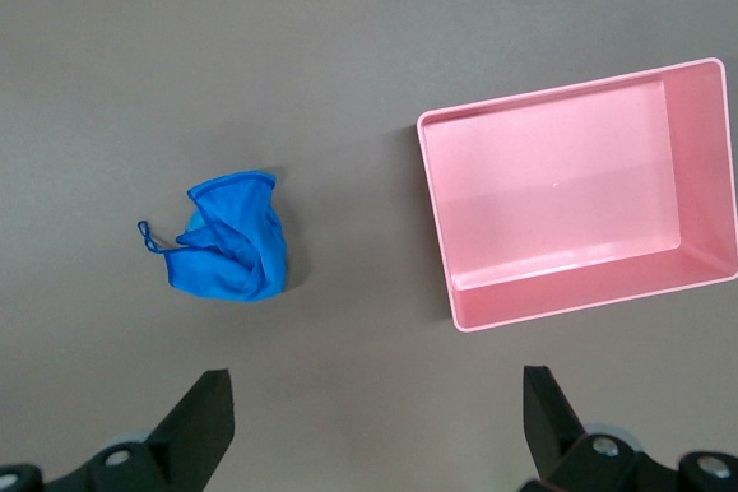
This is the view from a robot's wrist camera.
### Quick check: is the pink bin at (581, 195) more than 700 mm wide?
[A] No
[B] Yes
[A]

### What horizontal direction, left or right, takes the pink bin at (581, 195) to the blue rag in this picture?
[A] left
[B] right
[A]

